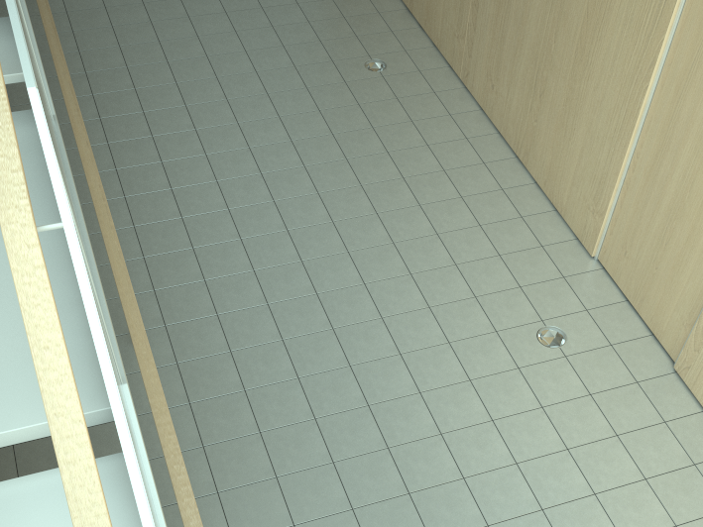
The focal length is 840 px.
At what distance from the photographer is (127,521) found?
2.60 meters

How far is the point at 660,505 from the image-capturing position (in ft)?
14.3

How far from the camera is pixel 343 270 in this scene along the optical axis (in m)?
5.69

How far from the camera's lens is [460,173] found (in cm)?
652

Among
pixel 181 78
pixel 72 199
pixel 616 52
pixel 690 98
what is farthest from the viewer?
pixel 181 78

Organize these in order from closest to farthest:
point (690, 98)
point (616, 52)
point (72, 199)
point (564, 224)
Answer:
point (72, 199) < point (690, 98) < point (616, 52) < point (564, 224)

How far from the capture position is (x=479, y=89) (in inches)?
281

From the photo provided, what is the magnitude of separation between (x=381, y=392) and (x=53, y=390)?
3.09m

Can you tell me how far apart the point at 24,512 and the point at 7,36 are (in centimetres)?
237

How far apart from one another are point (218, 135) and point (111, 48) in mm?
1493

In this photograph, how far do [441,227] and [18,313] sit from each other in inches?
138

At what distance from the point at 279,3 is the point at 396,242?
129 inches

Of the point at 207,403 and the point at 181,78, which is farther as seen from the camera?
the point at 181,78

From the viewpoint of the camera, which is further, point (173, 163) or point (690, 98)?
point (173, 163)

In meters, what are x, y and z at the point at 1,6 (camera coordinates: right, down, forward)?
(-2.95, -2.07, 8.03)

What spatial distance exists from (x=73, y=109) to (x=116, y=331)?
129cm

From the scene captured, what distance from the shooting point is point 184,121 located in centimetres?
688

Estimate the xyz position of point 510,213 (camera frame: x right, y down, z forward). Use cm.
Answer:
(112, -33, 620)

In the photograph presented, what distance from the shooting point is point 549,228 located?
20.0 ft

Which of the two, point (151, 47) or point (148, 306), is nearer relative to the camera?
point (148, 306)

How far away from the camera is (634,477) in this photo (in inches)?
177

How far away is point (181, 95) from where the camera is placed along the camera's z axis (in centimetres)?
714

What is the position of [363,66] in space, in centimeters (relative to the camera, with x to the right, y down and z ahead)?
(11, -155, 756)
